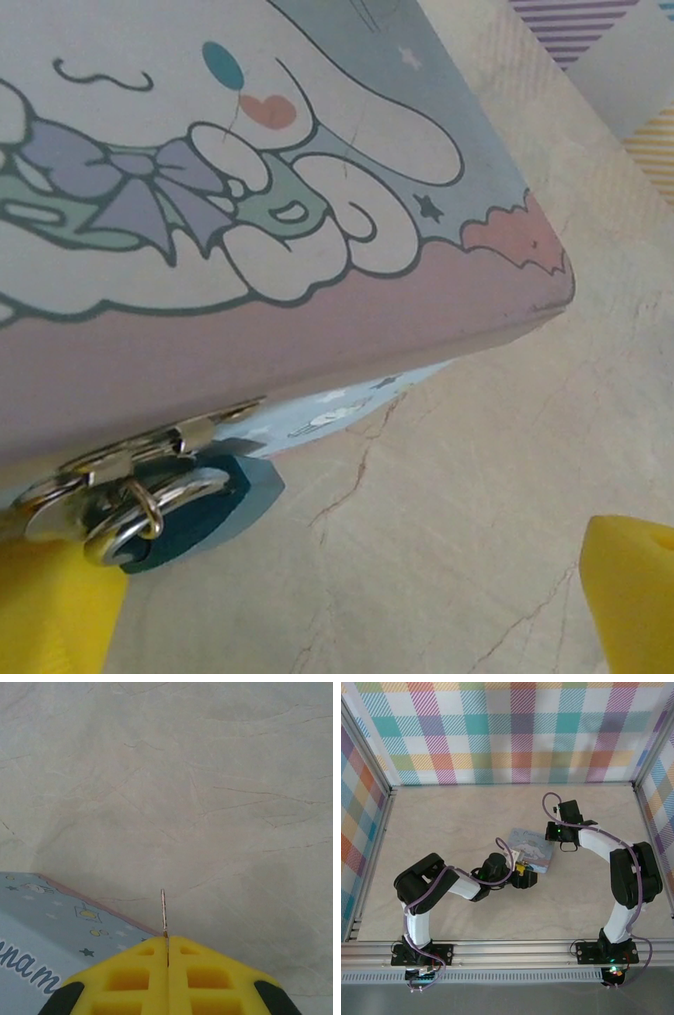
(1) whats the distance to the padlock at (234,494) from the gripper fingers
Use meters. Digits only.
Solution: 0.024
